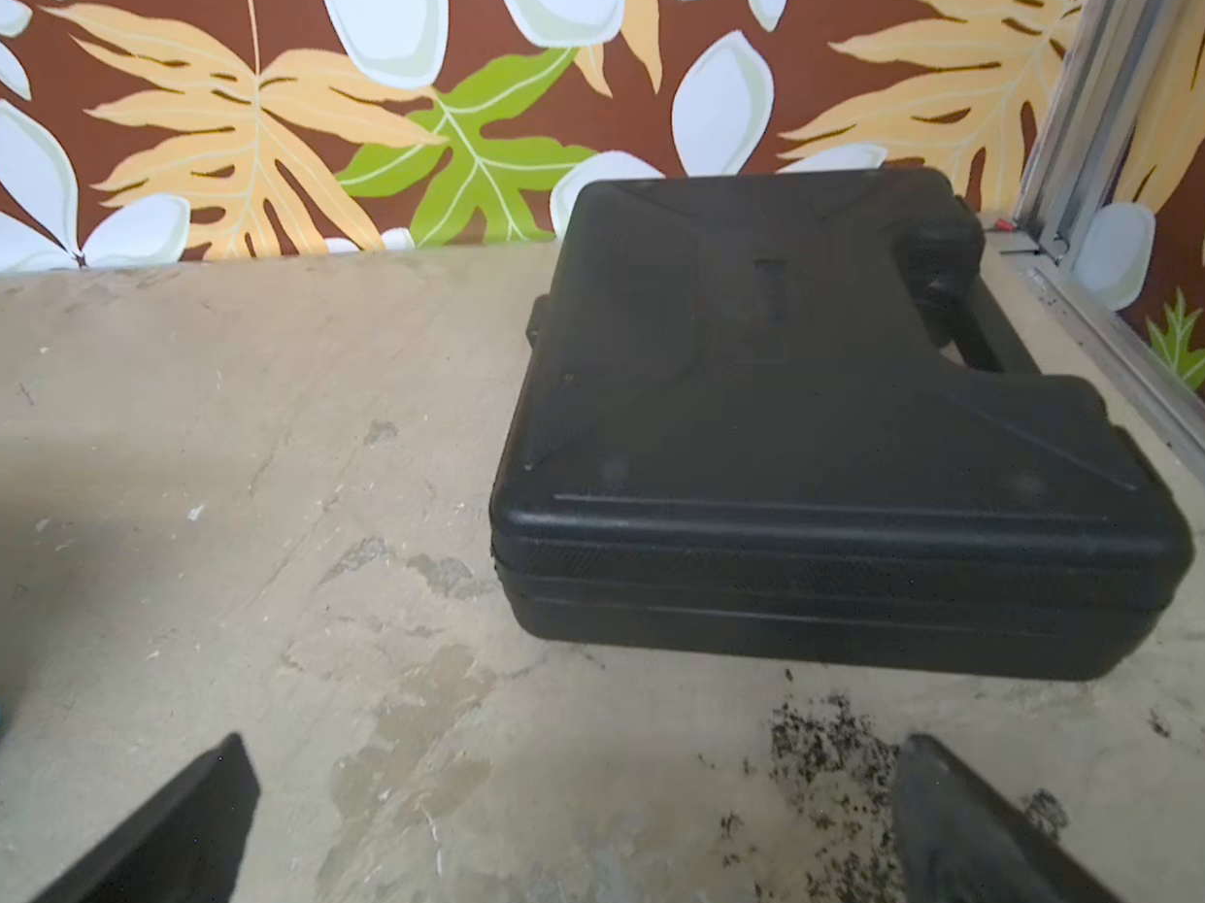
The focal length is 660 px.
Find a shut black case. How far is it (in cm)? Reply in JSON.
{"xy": [795, 436], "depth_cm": 19.8}
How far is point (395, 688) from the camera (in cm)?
22.3
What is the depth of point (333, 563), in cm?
26.5
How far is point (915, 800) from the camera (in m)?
0.09
